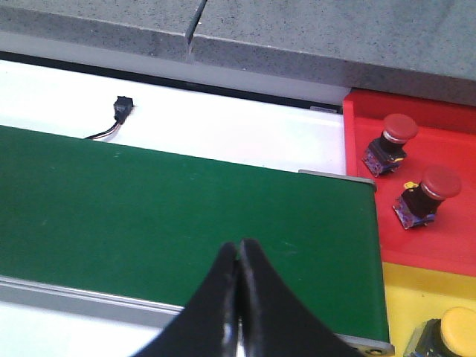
> Is the yellow plastic tray located at (419, 294) farther from the right or left edge of the photo?
left
> If you kept only the pixel columns with index below width / 2, would the red plastic tray located at (442, 245) still be visible?
no
> If each object's y is its pixel distance from the top edge of the image, which is nearer zero, the red button located at (402, 128) or the yellow button located at (458, 320)?
the red button
